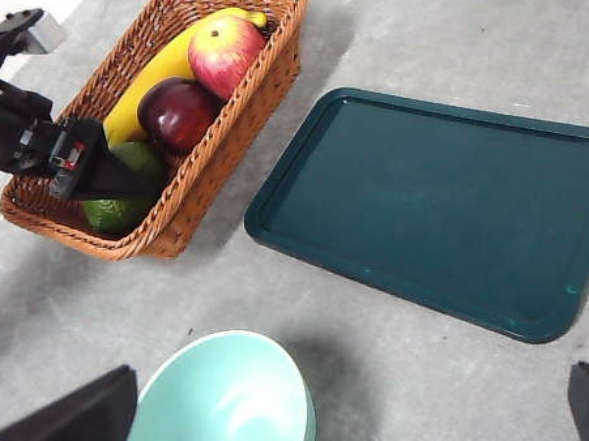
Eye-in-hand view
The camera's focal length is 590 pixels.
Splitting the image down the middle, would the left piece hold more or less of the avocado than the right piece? more
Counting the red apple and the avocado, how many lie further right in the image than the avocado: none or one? one
